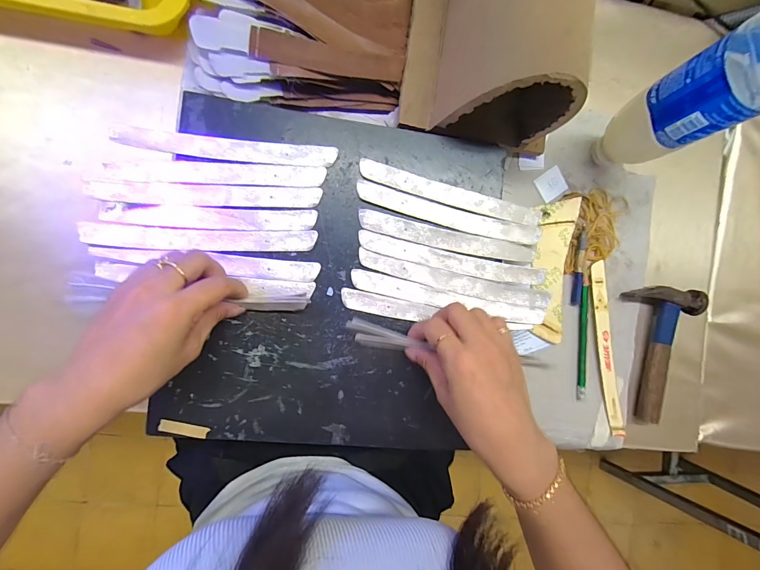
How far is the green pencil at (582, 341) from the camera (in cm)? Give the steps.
Edge pixels: (584, 284), (580, 399)
True size parallel to the image plane ~ 13.2 cm
Size in the image = sqrt((584 - 580)**2 + (399 - 284)**2) = 115 px
Focal length ~ 350 px
Distance from the camera = focal length * true size / size in the image = 350 * 13.2 / 115 = 40.2 cm
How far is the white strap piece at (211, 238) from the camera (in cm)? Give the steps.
Edge pixels: (78, 233), (315, 244)
True size parallel to the image plane ~ 20.9 cm
Size in the image = sqrt((315 - 78)**2 + (244 - 233)**2) = 237 px
Distance from the camera = focal length * true size / size in the image = 350 * 20.9 / 237 = 30.9 cm
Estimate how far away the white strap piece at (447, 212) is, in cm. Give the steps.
Edge pixels: (357, 190), (537, 241)
True size parallel to the image plane ~ 18.1 cm
Size in the image = sqrt((537 - 357)**2 + (241 - 190)**2) = 187 px
Distance from the camera = focal length * true size / size in the image = 350 * 18.1 / 187 = 33.9 cm
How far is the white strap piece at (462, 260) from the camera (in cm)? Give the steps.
Edge pixels: (358, 241), (544, 280)
True size parallel to the image plane ~ 18.3 cm
Size in the image = sqrt((544 - 358)**2 + (280 - 241)**2) = 190 px
Distance from the camera = focal length * true size / size in the image = 350 * 18.3 / 190 = 33.7 cm
